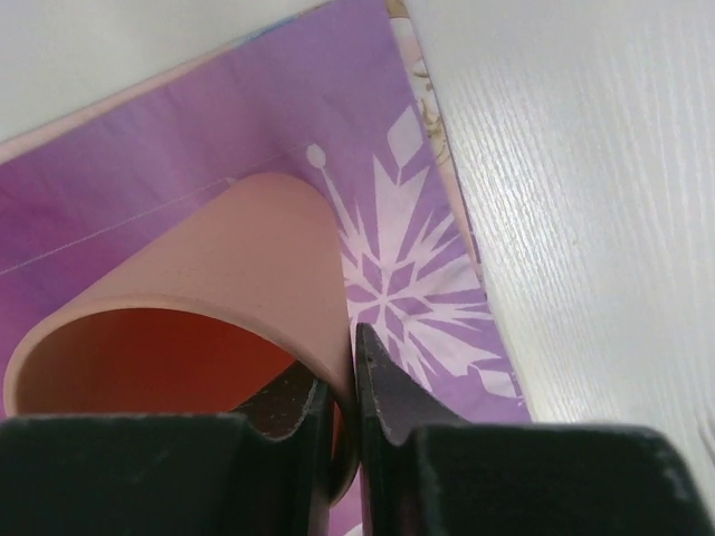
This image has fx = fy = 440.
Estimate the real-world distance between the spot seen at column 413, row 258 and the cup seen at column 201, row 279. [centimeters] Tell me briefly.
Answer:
roughly 13.7 cm
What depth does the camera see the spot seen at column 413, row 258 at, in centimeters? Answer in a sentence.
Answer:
It's 22.1 cm away.
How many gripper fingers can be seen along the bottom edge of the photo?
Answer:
Two gripper fingers can be seen.
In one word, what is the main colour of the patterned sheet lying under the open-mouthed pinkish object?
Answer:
Purple.
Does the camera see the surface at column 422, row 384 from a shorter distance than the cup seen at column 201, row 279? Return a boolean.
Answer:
False
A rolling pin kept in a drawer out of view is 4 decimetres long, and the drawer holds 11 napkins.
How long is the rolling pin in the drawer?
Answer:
4 decimetres
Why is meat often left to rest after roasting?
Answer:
Resting lets the juices settle back into the meat so that it stays moist when cut.
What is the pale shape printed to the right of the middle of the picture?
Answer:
It is a snowflake design.
